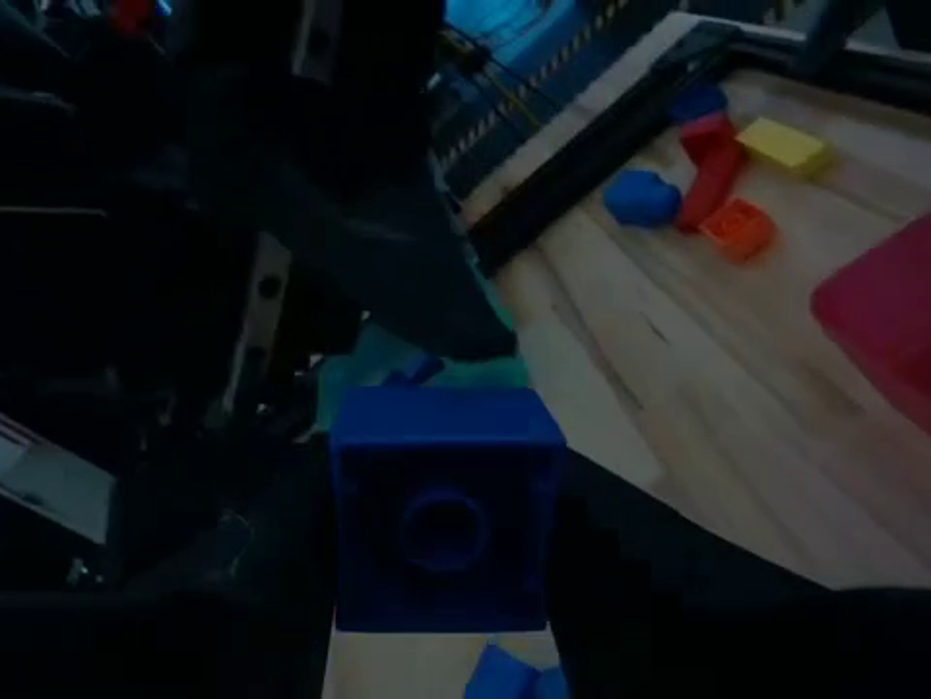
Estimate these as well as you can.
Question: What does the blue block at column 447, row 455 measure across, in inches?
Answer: 1.2

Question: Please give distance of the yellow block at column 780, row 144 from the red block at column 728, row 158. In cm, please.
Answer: 3.7

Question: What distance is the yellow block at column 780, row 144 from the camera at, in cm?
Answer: 43.4

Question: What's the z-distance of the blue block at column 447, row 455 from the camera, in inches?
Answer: 3.3

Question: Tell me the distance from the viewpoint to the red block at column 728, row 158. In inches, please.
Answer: 18.3

